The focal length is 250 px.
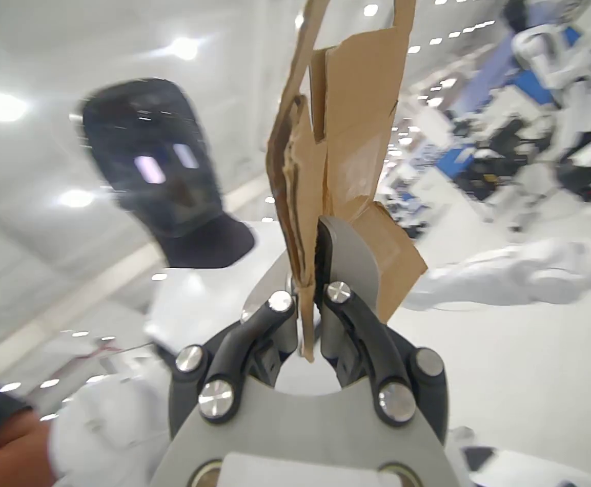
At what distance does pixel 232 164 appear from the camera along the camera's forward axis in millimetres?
5330

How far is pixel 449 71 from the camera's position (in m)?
5.238

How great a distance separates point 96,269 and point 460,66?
851.4cm

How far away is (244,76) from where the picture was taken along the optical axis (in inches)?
161.85

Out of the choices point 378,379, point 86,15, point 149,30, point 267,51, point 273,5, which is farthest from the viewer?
point 267,51

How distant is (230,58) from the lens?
376.1 cm

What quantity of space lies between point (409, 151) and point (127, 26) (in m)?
5.148

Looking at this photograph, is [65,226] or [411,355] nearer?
[411,355]

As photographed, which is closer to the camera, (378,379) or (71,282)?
(378,379)

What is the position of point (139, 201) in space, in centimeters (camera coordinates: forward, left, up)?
(33.5, 21.2, 5.7)

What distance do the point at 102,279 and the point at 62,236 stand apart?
0.909m

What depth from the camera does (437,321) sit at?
238.7cm

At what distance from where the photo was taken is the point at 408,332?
104.72 inches

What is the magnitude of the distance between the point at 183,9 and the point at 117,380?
14.086 feet

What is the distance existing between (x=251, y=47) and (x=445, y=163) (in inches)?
154.52

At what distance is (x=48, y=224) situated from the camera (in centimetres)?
347.5

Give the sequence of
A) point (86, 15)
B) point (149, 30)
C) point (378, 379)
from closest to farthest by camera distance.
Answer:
point (378, 379), point (86, 15), point (149, 30)

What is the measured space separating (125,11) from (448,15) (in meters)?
6.012

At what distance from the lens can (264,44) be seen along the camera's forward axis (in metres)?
3.861

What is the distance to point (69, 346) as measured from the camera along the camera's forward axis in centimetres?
343.4

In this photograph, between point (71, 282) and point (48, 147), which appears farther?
point (71, 282)

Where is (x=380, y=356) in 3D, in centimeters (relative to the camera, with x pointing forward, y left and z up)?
(6.9, -2.4, -3.2)

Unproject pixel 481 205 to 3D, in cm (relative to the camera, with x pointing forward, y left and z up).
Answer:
(382.5, -303.2, 61.7)
